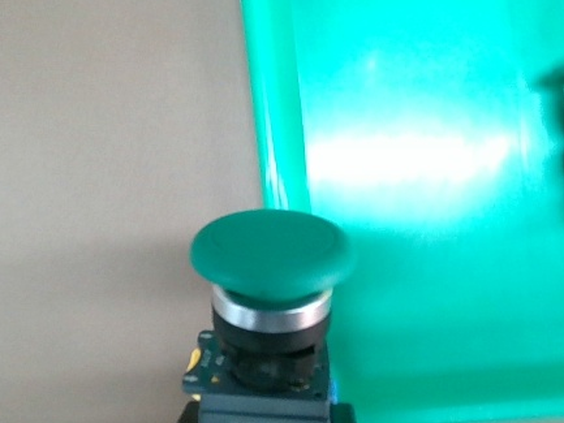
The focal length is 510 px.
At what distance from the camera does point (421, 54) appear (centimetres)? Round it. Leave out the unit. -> 25
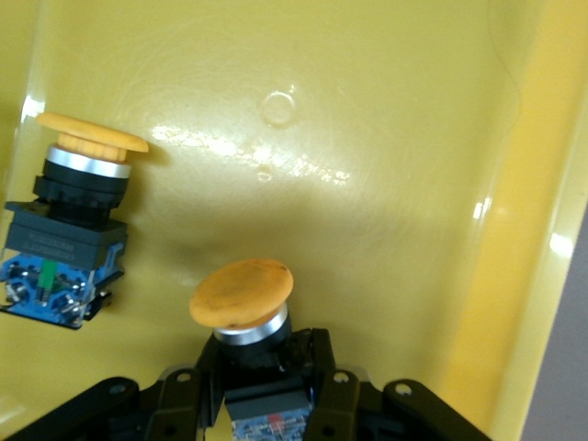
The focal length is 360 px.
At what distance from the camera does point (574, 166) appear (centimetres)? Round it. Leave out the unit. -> 15
